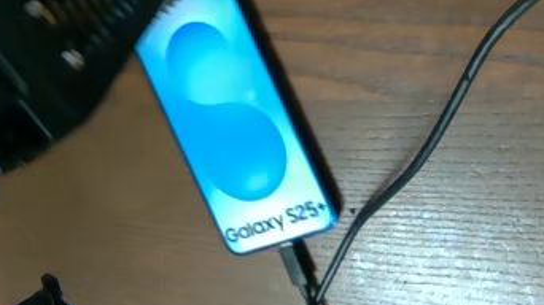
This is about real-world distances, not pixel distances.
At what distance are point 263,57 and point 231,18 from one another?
2.6 cm

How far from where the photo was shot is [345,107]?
0.258 m

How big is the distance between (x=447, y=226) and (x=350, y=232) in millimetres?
51

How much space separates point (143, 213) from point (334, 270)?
13.0cm

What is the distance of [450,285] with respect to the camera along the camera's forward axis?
10.18 inches

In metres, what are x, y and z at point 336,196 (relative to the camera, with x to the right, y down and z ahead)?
(0.035, 0.023, 0.274)

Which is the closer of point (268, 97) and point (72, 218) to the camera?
point (268, 97)

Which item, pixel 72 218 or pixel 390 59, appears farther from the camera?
pixel 72 218

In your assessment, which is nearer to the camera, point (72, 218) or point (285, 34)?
point (285, 34)

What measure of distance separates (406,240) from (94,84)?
0.546ft

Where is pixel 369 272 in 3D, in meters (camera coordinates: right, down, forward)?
(0.053, 0.064, 0.277)

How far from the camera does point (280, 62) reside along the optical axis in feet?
0.879

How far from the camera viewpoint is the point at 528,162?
0.226 m

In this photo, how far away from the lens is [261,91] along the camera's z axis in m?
0.266

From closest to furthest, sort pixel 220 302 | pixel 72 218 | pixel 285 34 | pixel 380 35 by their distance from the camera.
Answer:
1. pixel 380 35
2. pixel 285 34
3. pixel 220 302
4. pixel 72 218

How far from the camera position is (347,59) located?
252 millimetres

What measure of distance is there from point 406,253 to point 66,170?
23.2cm

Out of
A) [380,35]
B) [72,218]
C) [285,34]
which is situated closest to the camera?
[380,35]

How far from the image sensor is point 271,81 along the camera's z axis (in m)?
0.264

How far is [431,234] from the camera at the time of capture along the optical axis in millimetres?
256

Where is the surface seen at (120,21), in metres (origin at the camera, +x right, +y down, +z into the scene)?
(-0.060, -0.053, 0.209)

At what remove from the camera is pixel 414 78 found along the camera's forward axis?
0.786ft

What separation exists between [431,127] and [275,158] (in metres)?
0.081
